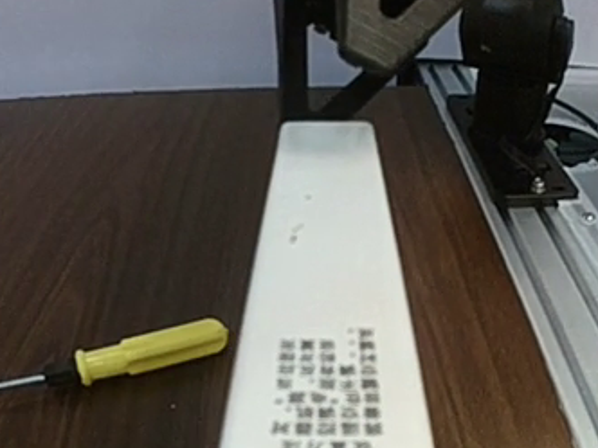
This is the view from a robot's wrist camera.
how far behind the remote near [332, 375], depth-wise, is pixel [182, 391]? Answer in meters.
0.211
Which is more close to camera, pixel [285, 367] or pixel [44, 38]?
pixel [285, 367]
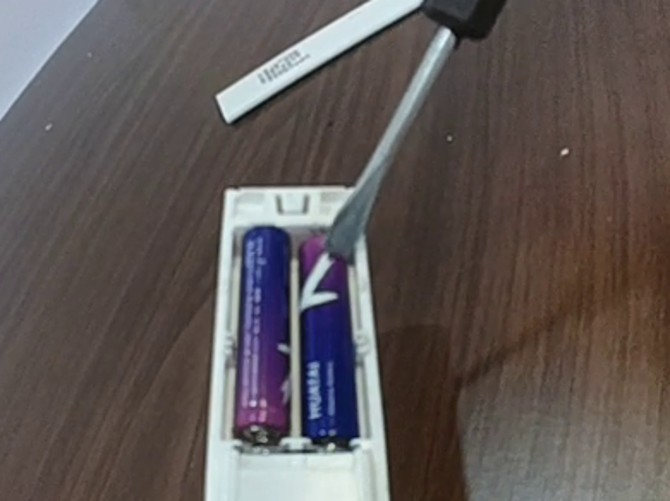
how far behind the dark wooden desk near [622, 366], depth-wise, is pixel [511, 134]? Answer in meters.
0.061
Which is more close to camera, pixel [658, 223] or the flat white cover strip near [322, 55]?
pixel [658, 223]
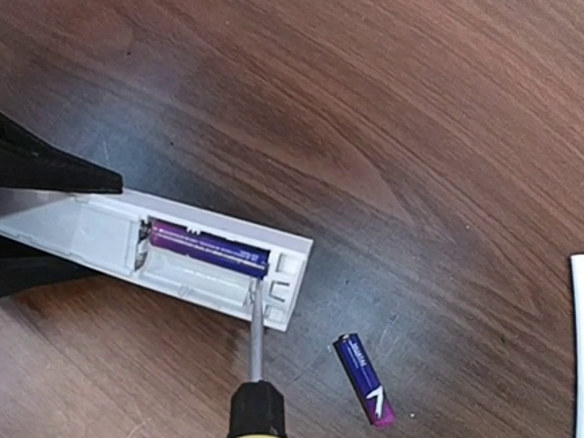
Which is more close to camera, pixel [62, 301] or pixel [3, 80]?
pixel [62, 301]
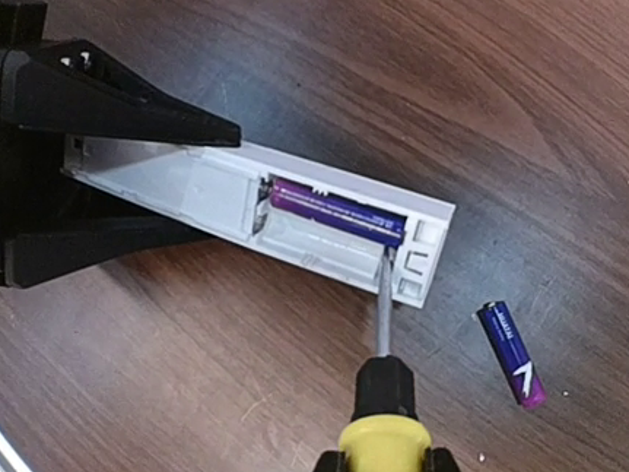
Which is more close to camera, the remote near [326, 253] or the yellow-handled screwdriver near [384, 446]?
yellow-handled screwdriver
